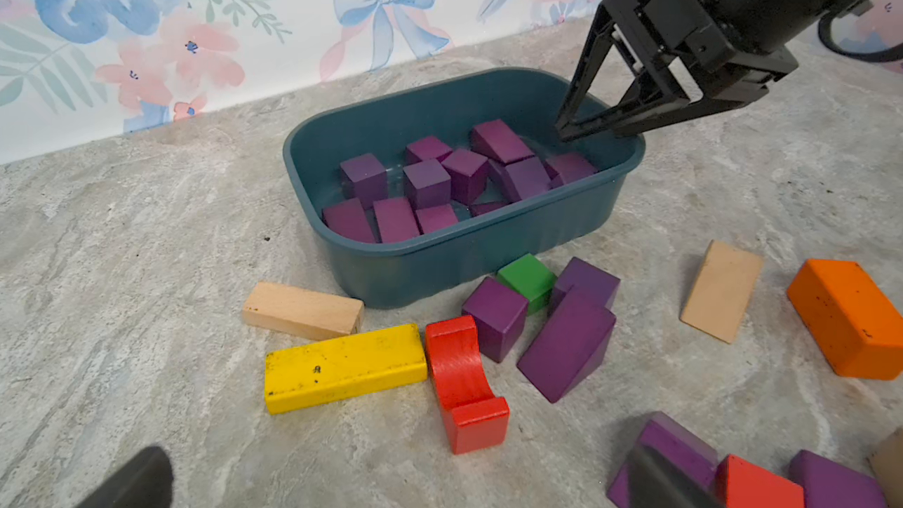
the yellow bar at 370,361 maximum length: 8.9 centimeters
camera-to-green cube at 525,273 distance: 30.8 centimeters
